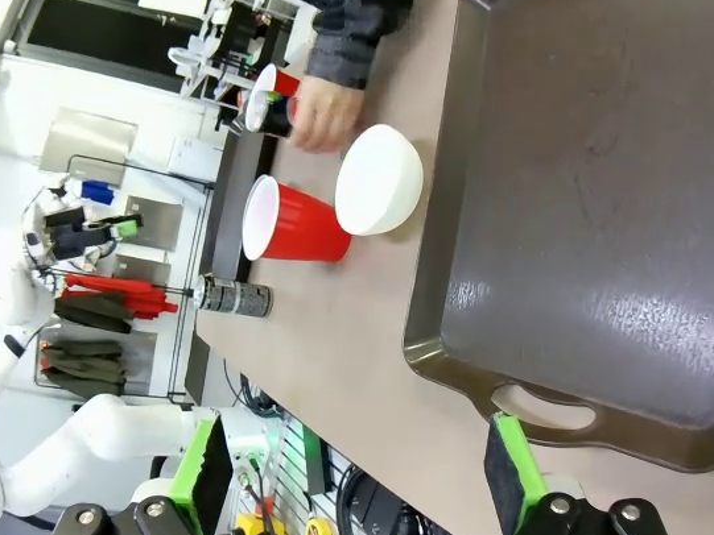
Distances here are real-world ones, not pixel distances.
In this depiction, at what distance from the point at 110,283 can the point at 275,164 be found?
10.066ft

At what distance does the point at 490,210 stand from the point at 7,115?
379.5 centimetres

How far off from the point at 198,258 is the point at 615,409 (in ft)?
12.628

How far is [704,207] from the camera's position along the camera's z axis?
228 mm

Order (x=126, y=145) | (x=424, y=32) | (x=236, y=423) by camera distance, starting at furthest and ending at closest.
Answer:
(x=126, y=145) → (x=236, y=423) → (x=424, y=32)

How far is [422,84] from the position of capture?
0.494m

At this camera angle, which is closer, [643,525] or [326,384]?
[643,525]

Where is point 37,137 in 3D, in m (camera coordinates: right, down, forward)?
(-2.383, -1.006, 2.950)

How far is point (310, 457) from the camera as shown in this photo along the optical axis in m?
0.806

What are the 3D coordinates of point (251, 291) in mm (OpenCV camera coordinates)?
(-160, 36, 716)

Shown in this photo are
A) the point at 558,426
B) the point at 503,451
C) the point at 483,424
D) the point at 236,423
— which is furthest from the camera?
the point at 236,423

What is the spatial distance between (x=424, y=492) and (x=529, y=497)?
32.8cm

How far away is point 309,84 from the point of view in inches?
20.78

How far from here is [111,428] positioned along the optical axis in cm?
78.9

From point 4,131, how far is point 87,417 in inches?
125.92

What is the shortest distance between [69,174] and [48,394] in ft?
6.001

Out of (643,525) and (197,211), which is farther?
(197,211)

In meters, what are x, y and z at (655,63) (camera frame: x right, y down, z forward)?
(0.203, -0.141, 0.262)

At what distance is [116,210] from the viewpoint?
339.1cm

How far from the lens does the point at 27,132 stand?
2.900m

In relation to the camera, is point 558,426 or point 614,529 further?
point 558,426

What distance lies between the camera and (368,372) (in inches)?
19.25

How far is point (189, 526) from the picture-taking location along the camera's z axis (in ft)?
0.285
